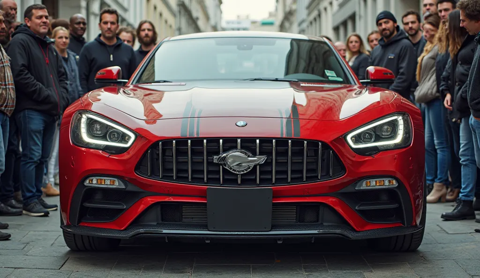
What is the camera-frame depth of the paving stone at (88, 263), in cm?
382.8
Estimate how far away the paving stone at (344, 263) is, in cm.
380.5
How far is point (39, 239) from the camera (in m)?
4.684
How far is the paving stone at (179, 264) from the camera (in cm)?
381.2
